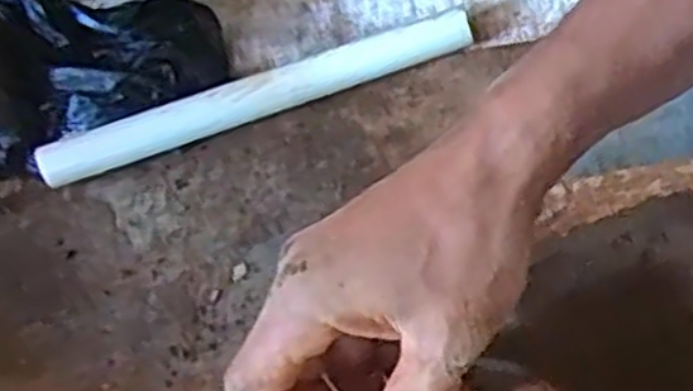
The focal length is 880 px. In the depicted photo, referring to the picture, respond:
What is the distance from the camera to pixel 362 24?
587 millimetres

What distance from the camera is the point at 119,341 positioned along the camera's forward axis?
1.682 ft

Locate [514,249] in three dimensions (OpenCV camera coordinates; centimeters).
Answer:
(6.0, 1.9, 30.7)

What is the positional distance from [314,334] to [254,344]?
23mm

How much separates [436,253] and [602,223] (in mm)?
137

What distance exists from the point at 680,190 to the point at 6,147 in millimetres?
398

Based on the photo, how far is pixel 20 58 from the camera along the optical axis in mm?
556

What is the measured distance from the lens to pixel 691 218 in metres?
0.395

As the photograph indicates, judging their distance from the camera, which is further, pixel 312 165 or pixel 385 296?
pixel 312 165

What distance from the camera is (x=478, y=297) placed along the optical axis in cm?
30.3

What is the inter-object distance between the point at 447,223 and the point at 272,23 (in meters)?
0.331

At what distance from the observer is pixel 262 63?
584 millimetres

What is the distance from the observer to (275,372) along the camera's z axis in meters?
0.324

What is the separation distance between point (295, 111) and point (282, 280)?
0.847ft

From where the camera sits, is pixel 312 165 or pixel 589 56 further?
pixel 312 165

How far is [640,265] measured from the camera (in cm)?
40.9

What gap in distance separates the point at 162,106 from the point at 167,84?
15 mm

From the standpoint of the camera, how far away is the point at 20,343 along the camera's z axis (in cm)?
52.3

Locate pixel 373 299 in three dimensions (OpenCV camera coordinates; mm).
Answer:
(10, 36, 308)

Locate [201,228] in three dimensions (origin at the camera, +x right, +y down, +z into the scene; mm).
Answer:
(-83, 20, 542)
